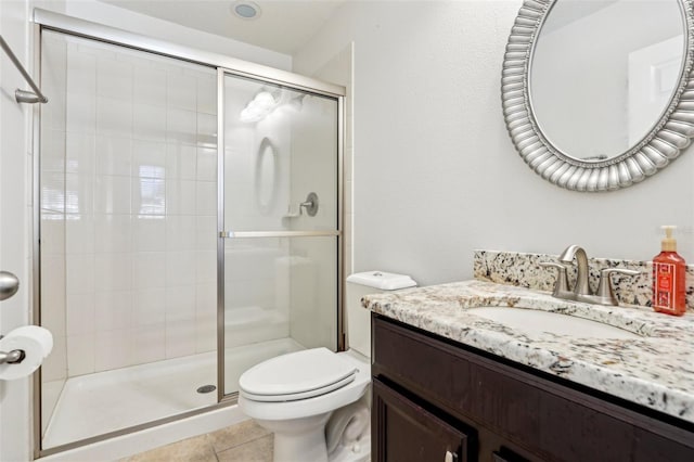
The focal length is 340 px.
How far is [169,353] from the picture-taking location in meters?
2.33

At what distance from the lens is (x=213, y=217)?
2.49m

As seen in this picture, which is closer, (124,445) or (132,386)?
(124,445)

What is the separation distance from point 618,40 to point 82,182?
8.66 feet

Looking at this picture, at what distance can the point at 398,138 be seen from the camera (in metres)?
1.64

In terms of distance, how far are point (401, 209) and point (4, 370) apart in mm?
1399

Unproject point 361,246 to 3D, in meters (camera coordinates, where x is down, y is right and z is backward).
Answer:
(0.09, 0.09, -1.95)

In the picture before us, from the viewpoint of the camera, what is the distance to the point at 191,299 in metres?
2.41

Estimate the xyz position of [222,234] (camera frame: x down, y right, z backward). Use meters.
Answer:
(0.02, -0.65, -1.77)

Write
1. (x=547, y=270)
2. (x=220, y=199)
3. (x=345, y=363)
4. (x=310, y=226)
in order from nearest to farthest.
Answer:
(x=547, y=270) → (x=345, y=363) → (x=220, y=199) → (x=310, y=226)

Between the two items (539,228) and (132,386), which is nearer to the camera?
(539,228)

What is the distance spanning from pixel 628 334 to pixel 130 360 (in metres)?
2.60

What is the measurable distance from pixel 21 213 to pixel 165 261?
1166 mm

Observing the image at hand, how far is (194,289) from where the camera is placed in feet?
7.95

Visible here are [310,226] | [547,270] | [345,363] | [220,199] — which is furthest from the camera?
[310,226]

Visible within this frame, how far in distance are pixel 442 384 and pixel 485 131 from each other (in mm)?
918

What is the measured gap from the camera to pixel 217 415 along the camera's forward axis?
171 cm

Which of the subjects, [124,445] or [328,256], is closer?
[124,445]

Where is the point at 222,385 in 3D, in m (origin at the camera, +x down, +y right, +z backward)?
(0.82, -0.66, -1.77)

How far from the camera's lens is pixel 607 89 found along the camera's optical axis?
92 centimetres

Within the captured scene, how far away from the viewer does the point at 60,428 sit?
155cm

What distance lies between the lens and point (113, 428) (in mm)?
1578

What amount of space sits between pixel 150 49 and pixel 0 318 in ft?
4.24
